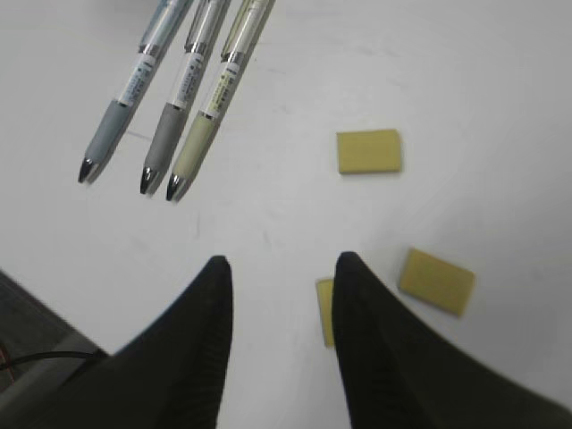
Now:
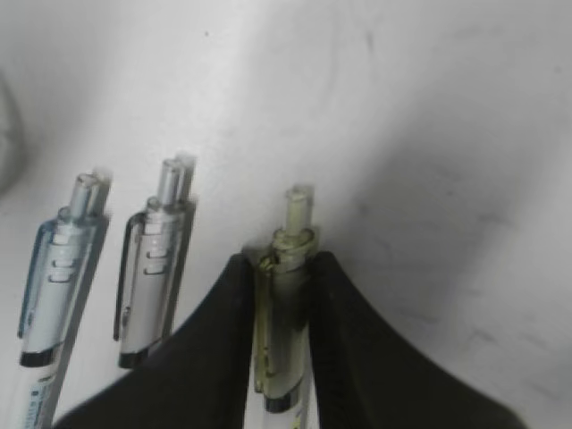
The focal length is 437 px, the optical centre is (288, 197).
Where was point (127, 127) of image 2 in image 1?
out of view
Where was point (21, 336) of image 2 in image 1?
[138, 40]
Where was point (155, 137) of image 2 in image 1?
out of view
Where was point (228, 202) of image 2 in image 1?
out of view
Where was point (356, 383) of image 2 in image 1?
on the gripper
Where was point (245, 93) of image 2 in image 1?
out of view
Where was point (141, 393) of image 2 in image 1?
on the gripper
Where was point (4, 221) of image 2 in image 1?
out of view
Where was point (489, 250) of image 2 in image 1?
out of view
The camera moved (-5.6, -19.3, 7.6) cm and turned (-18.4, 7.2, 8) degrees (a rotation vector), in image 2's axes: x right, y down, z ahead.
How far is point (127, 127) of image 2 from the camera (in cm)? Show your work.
Match in image 1: out of view, so can't triangulate
Depth ≈ 10.8 cm
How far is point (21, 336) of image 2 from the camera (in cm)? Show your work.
Match in image 1: (138, 40)
Lens distortion: small
Corrected for the turn = (138, 40) rotated by (18.4, -7.2, -8) degrees = (-2, -128)
Shift in y = -128 - 336 = -464 px
Pixels from centre = -128 - 197 = -325 px
Depth = (focal length * move down - pixels from centre * move ahead) / shift = (437 * (-19.3) - (-325) * 7.6) / (-464) = (-8434.1 - (-2470)) / (-464) = -5964.1 / (-464) = 12.9 cm
